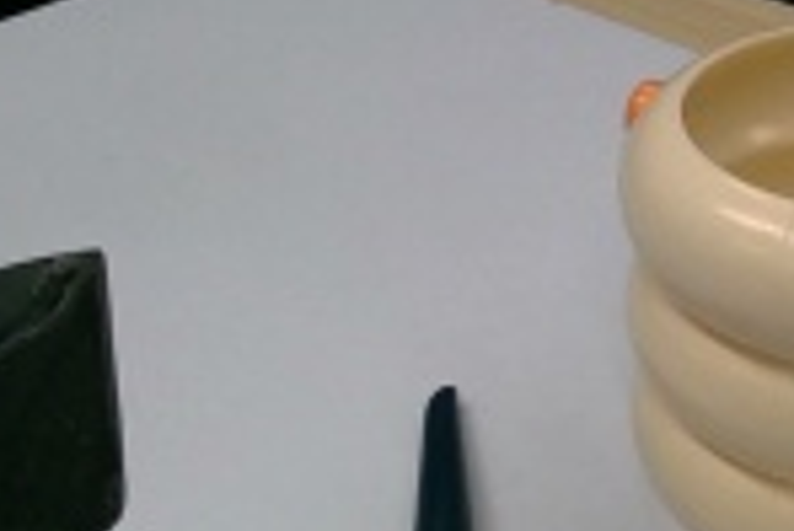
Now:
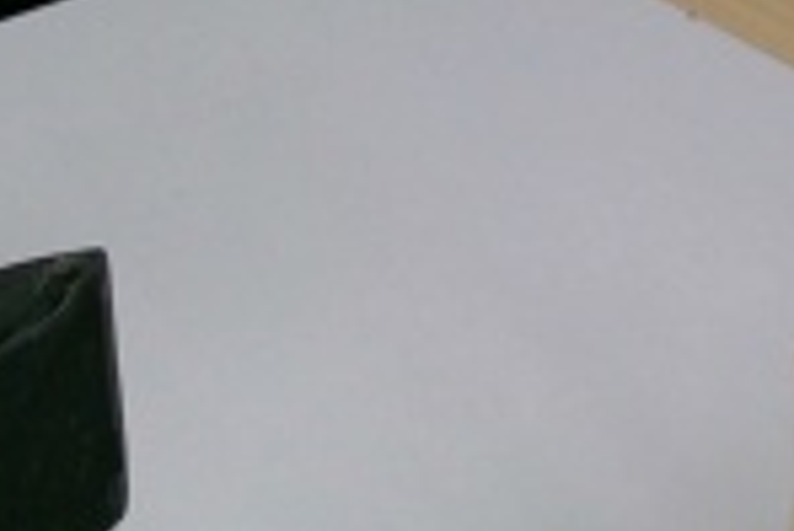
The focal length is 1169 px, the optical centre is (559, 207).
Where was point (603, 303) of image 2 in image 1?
[486, 206]
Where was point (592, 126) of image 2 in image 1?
[474, 83]
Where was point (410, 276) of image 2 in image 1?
[320, 201]
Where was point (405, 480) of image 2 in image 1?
[323, 340]
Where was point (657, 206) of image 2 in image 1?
[530, 136]
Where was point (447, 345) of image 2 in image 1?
[355, 246]
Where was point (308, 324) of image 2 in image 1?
[233, 241]
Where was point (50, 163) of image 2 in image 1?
out of view
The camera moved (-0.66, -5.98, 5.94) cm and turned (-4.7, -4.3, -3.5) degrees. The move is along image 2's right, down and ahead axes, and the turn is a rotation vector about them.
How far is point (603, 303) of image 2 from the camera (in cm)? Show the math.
Same point in image 1: (486, 206)
Lens distortion: small
Without the rotation = (486, 206) rotated by (4.7, 4.3, 3.5) degrees = (577, 108)
Shift in y = 108 - 303 = -195 px
Pixels from centre = 108 - 207 = -99 px
Depth = (focal length * move down - pixels from centre * move ahead) / shift = (1169 * (-5.98) - (-99) * 5.94) / (-195) = (-6990.62 - (-588.06)) / (-195) = -6402.56 / (-195) = 32.8 cm
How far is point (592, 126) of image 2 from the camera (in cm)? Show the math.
Same point in image 1: (474, 83)
Lens distortion: small
Without the rotation = (474, 83) rotated by (4.7, 4.3, 3.5) degrees = (572, -17)
Shift in y = -17 - 126 = -143 px
Pixels from centre = -17 - 207 = -224 px
Depth = (focal length * move down - pixels from centre * move ahead) / shift = (1169 * (-5.98) - (-224) * 5.94) / (-143) = (-6990.62 - (-1330.56)) / (-143) = -5660.06 / (-143) = 39.6 cm
